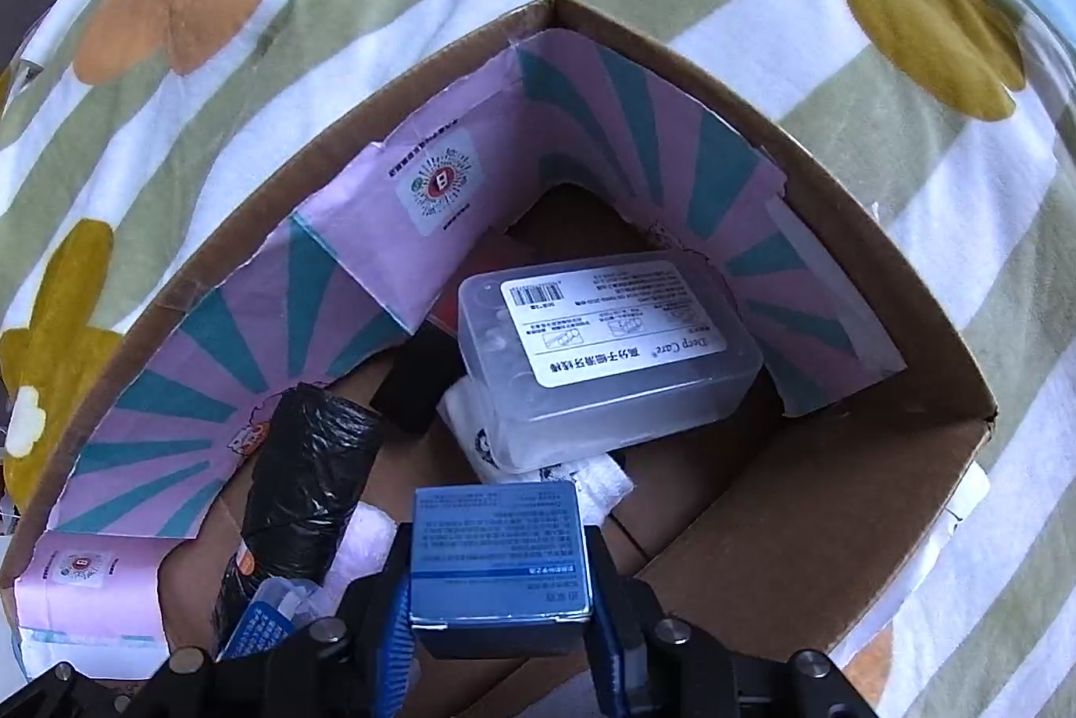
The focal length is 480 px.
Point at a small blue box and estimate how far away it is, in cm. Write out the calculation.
Pixel: (501, 571)
Edge pixels: (411, 575), (587, 566)
Apparent span = √((587 - 411)² + (575 - 566)²) = 176 px
True span ≈ 3.6 cm
Depth = focal length · true span / apparent span = 480 · 3.6 / 176 = 9.8 cm
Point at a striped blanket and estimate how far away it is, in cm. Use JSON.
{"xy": [114, 211], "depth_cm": 23.6}
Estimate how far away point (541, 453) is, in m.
0.141
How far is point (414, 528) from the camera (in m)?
0.100
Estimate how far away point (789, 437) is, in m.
0.146
